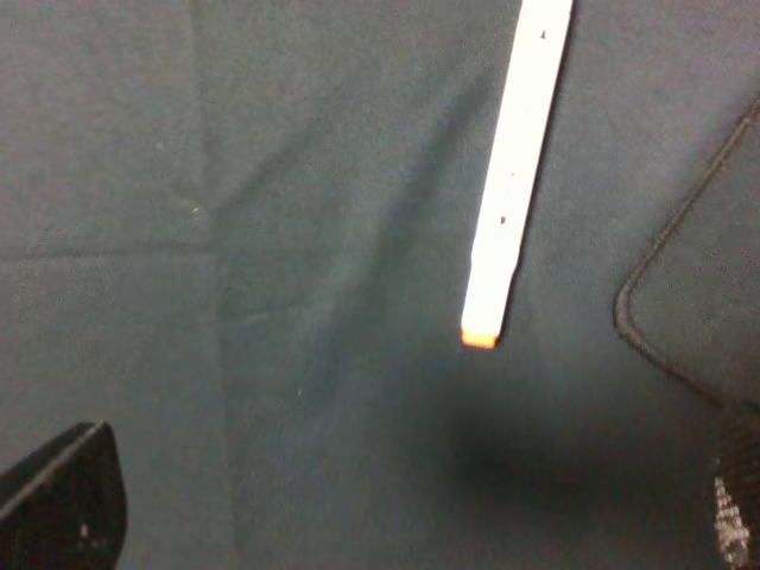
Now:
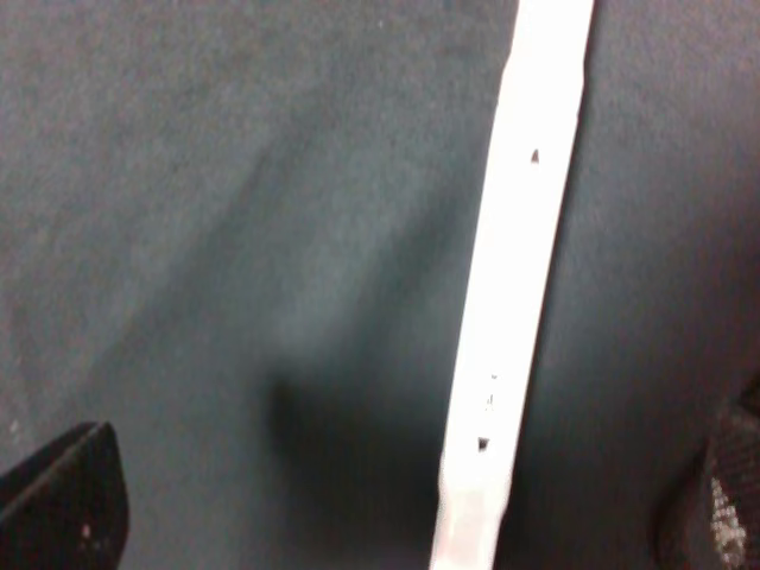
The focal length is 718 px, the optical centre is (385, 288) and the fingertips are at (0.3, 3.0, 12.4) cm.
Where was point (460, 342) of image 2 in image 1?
[489, 164]
